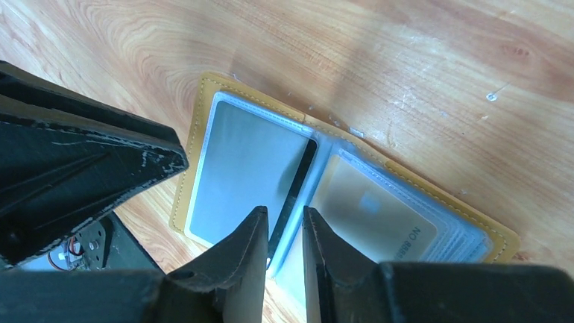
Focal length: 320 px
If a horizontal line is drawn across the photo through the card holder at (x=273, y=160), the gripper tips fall below it.
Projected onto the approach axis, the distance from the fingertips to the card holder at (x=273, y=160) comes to 0.025 metres.
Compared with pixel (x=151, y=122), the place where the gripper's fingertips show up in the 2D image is lower.
